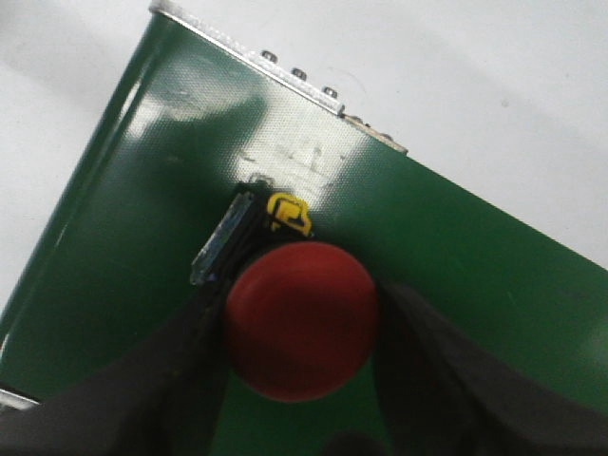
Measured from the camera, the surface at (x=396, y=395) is one hundred five millimetres away.
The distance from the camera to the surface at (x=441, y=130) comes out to two hundred sixty-nine millimetres.
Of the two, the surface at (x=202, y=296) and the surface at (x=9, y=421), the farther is the surface at (x=202, y=296).
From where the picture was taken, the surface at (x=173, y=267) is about one hundred eighty-one millimetres away.
